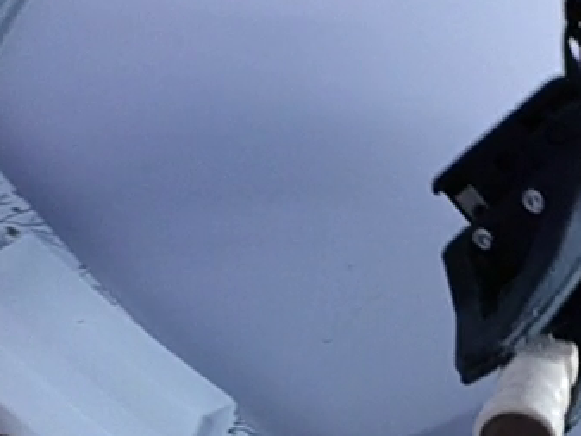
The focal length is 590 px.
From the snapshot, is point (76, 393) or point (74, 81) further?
point (74, 81)

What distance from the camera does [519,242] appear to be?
16.2 cm

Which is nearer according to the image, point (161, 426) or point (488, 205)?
point (488, 205)

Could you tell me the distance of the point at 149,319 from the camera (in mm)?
682

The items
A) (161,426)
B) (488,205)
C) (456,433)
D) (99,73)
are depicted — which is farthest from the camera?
(99,73)

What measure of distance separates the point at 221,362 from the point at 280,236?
0.17m

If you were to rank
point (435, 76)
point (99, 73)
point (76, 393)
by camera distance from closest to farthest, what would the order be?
point (76, 393) → point (435, 76) → point (99, 73)

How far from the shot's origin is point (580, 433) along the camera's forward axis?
0.58 meters

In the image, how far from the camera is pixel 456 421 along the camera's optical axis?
0.61 m

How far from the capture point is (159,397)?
54.0 centimetres

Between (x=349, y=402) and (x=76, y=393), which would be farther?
(x=349, y=402)

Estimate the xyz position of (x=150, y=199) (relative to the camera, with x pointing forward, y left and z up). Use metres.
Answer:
(0.659, 0.159, 0.022)

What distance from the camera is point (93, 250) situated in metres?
0.69

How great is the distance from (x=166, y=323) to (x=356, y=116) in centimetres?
32.2

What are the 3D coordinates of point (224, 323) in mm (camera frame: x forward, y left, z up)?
(659, 76, -118)

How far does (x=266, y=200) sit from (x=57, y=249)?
236mm

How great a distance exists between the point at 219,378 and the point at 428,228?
0.30 m

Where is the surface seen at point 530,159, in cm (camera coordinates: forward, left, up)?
(17.4, -7.5, 1.9)

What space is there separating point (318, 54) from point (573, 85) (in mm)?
437

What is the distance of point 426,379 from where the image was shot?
613mm

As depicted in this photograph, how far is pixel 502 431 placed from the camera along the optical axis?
98 mm

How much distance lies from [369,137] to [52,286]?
34.8cm

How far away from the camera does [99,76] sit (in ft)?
2.15
